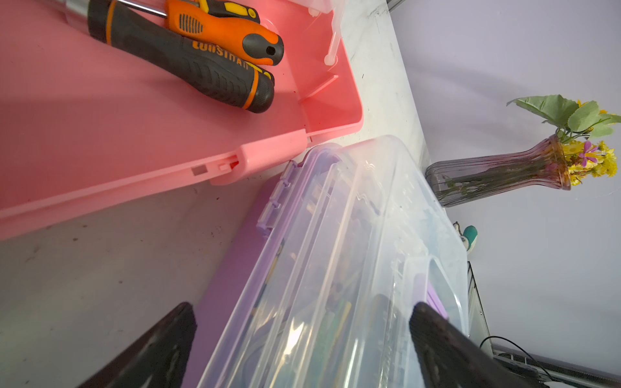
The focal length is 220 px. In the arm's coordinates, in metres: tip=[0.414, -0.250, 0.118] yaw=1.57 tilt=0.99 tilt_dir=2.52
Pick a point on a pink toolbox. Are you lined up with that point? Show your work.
Pink toolbox: at (111, 134)
Where the gripper would land if it went straight down: (222, 291)
Error right in the image ≈ -0.081 m
Error up in the image ≈ 0.092 m
Image right, in the arm's axes = (cos(yaw), sin(yaw)) = (cos(1.57), sin(1.57)) = (0.001, 1.000)
Image up, in the arm's axes = (-sin(yaw), cos(yaw)) = (-1.000, 0.001)
Move = error right × image right + error up × image up = -0.081 × (0.001, 1.000) + 0.092 × (-1.000, 0.001) = (-0.092, -0.081) m
New position = tip + move = (0.414, -0.250) + (-0.092, -0.081) = (0.322, -0.331) m
Length of the move = √((-0.092)² + (-0.081)²) = 0.123 m
Lined up (within 0.02 m)? 0.123 ≥ 0.02, so no
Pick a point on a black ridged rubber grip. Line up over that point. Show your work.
Black ridged rubber grip: at (221, 74)
Where the gripper would land if it went straight down: (222, 291)
Error right in the image ≈ -0.030 m
Error up in the image ≈ 0.143 m
Image right, in the arm's axes = (cos(yaw), sin(yaw)) = (cos(1.57), sin(1.57)) = (0.001, 1.000)
Image up, in the arm's axes = (-sin(yaw), cos(yaw)) = (-1.000, 0.001)
Move = error right × image right + error up × image up = -0.030 × (0.001, 1.000) + 0.143 × (-1.000, 0.001) = (-0.143, -0.030) m
New position = tip + move = (0.414, -0.250) + (-0.143, -0.030) = (0.271, -0.280) m
Length of the move = √((-0.143)² + (-0.030)²) = 0.146 m
Lined up already (within 0.02 m)? 0.146 ≥ 0.02, so no
